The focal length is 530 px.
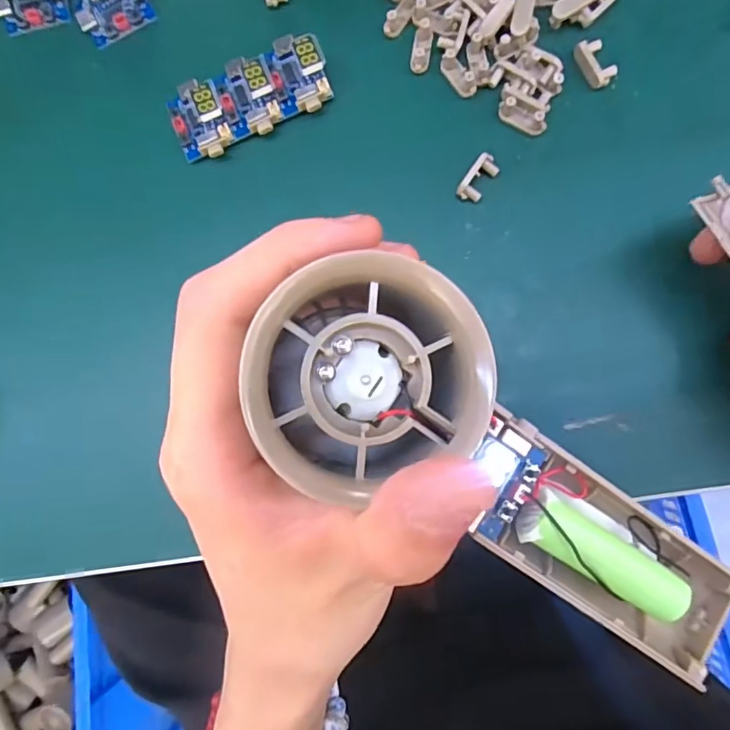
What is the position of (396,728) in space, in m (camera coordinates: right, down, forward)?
(0.019, 0.219, 0.317)

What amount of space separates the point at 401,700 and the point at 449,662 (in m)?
0.037

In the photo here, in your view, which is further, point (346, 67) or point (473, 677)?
point (473, 677)

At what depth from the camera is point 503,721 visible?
30.6cm

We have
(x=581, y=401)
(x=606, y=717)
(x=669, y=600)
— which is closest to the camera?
(x=669, y=600)

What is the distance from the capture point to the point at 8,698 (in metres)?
0.755

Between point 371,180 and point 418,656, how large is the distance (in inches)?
11.21

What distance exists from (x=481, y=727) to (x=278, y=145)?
33.2 centimetres

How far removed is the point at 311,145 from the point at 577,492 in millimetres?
168

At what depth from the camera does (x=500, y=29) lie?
0.205m

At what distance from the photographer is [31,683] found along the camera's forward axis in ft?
2.508

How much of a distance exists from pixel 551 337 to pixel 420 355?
9.2cm

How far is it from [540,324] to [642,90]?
10.1cm

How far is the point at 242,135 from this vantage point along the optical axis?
0.216 meters

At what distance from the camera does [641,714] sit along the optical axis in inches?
11.83

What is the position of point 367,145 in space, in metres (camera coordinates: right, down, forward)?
(0.001, -0.091, 0.218)

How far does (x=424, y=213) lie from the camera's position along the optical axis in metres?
0.210

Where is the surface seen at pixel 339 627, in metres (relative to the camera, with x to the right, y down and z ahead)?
(-0.007, 0.072, 0.143)

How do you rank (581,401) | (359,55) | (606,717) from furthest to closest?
(606,717)
(359,55)
(581,401)

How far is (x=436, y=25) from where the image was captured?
0.211 meters

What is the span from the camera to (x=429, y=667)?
0.327m

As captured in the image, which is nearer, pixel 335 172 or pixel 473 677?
pixel 335 172

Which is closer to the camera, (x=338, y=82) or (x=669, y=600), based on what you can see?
(x=669, y=600)
